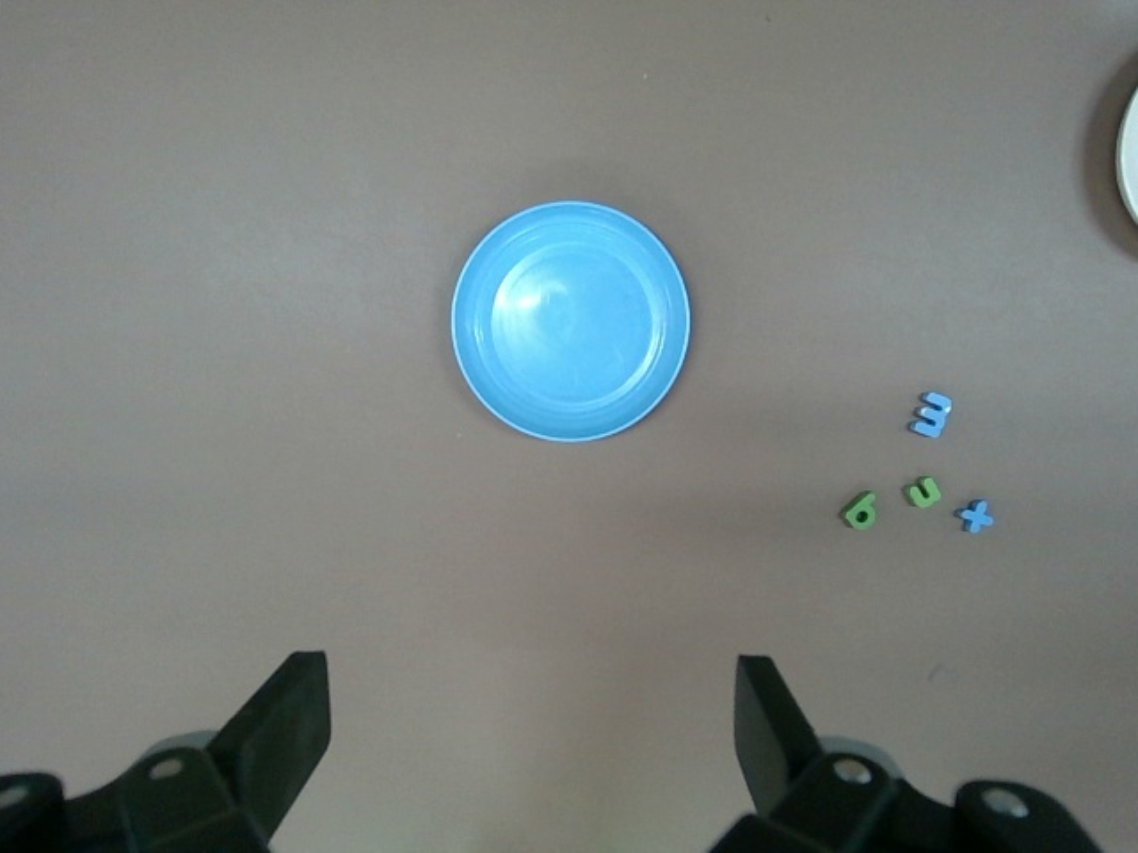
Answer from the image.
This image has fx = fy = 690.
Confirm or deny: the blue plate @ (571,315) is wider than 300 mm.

No.

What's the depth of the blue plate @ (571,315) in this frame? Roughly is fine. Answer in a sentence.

The camera is 592 mm from the blue plate @ (571,315).

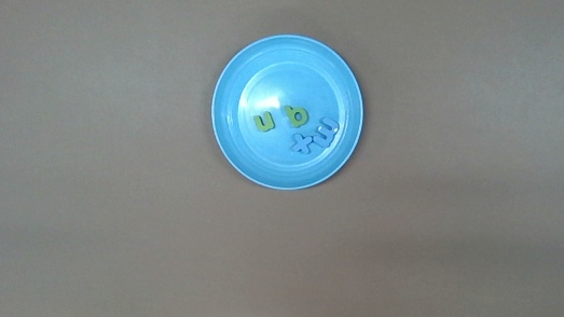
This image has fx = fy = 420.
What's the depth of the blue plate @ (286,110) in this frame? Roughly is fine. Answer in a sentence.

The camera is 564 mm from the blue plate @ (286,110).

